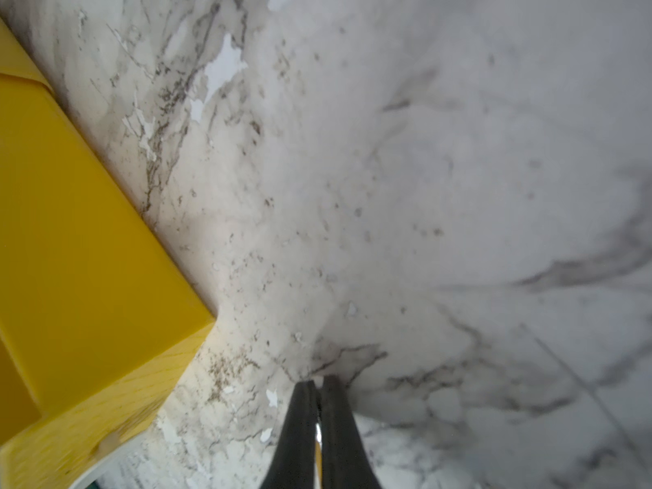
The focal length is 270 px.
Guess how far the spot at pixel x=137, y=164 is from the lens. Give it in mm. Digits only.
Answer: 130
camera to the spot at pixel x=353, y=336 distance pls
Give it in mm. Digits only.
Answer: 90
Calculate the distance from the spot at pixel x=587, y=451 to the spot at pixel x=13, y=152. Give it in mm. Digits only.
Answer: 213
What depth does the camera see the spot at pixel x=479, y=265 at? Give it in mm. Digits only.
Answer: 68
camera to the spot at pixel x=374, y=112 distance pls
Give it in mm. Digits only.
Answer: 72
Which is at less depth: the spot at pixel x=260, y=397 or the spot at pixel x=587, y=451?
Answer: spot at pixel x=587, y=451
